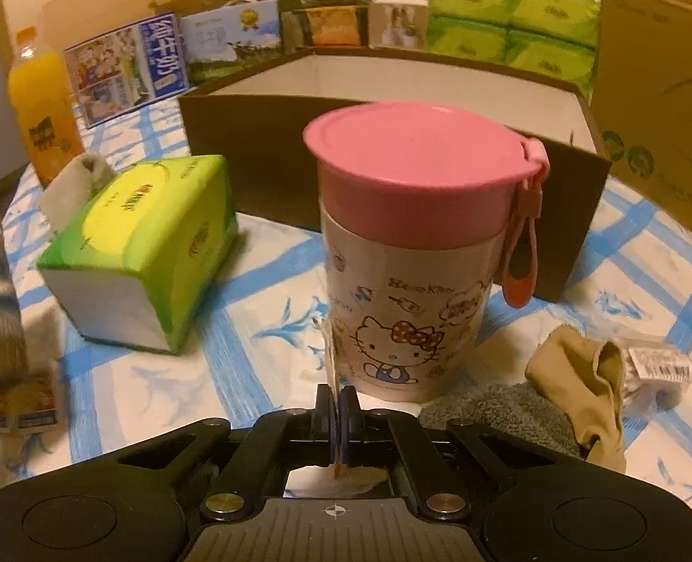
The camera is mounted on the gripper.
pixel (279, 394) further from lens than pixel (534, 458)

Yes

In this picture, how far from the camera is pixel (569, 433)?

160 millimetres

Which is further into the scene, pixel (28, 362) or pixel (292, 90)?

Pixel (292, 90)

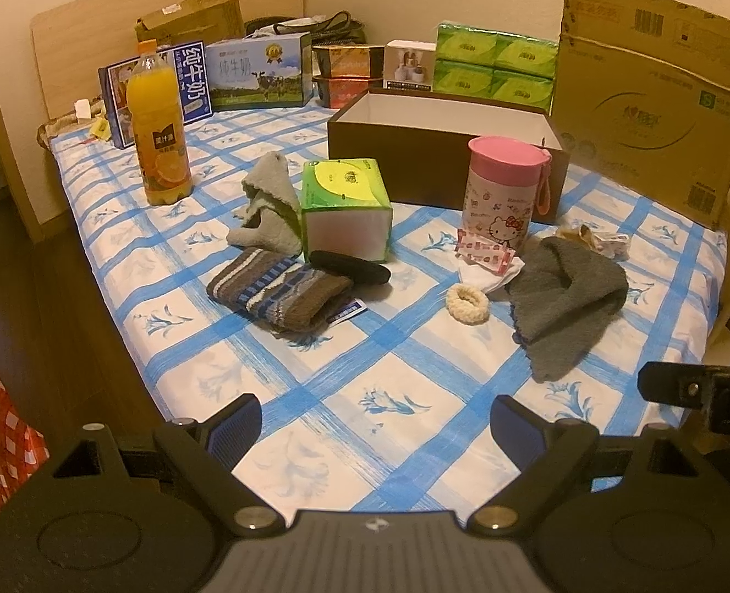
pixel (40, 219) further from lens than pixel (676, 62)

Yes

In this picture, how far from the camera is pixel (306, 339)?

392 millimetres

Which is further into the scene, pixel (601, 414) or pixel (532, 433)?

Pixel (601, 414)

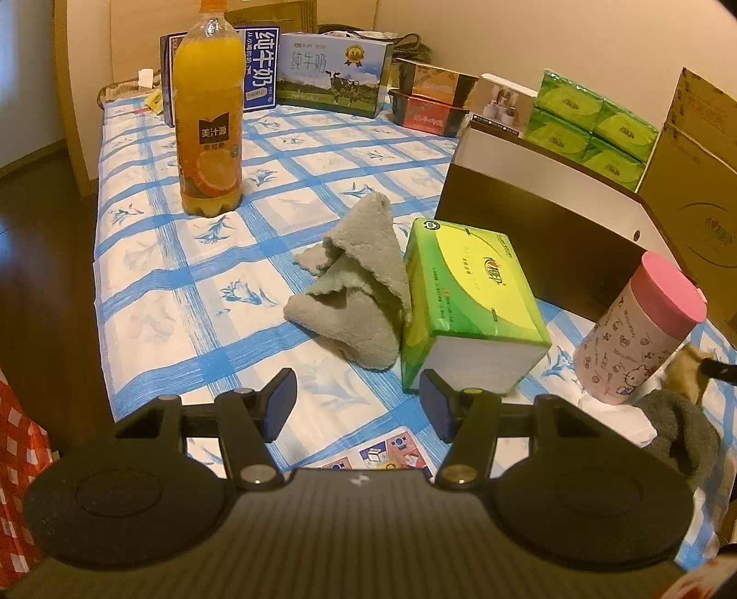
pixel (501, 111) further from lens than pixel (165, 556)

Yes

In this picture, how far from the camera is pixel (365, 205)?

270 millimetres

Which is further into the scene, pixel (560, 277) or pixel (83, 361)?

Pixel (83, 361)

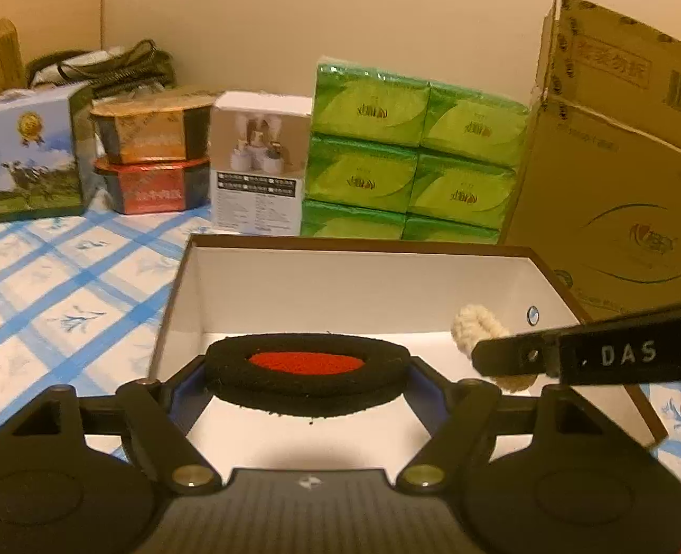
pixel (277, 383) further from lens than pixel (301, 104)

No

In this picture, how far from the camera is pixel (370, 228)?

499 millimetres

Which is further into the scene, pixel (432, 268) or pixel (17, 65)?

Pixel (17, 65)

